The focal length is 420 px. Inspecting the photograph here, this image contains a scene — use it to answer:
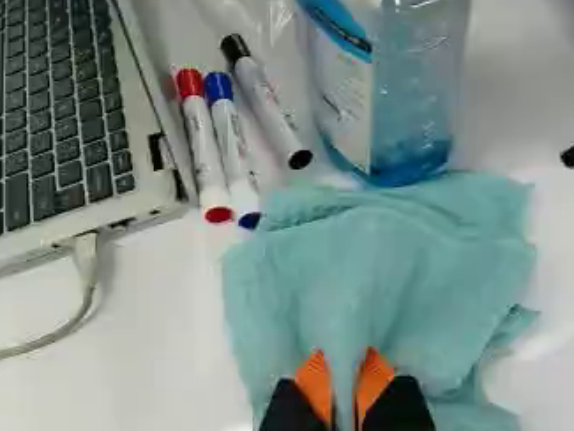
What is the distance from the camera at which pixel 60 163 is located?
0.301 m

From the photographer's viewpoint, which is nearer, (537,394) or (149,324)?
(537,394)

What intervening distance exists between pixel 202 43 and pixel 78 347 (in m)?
0.229

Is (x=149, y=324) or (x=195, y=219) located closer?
(x=149, y=324)

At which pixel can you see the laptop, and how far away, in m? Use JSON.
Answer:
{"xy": [41, 117], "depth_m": 0.326}

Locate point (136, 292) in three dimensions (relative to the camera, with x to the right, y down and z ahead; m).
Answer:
(-0.086, 0.046, 0.253)

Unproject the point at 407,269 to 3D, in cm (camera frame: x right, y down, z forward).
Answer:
(5.5, 2.5, 18.7)

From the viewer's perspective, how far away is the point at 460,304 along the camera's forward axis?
0.187m

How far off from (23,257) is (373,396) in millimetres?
234

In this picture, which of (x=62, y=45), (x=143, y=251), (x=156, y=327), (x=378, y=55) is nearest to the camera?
(x=378, y=55)

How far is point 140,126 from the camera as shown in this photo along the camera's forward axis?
303mm

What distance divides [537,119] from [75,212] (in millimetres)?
288

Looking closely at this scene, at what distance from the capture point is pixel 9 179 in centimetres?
30.2

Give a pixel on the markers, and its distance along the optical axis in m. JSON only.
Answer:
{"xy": [230, 145], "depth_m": 0.278}

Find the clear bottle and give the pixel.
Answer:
[394, 27]

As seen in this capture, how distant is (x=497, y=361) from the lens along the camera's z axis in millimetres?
187

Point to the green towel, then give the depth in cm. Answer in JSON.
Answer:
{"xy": [377, 265], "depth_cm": 18.1}

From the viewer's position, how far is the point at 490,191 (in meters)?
0.221

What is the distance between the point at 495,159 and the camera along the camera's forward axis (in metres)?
0.246

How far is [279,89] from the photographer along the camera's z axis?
0.297 metres

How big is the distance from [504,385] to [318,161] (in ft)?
0.550
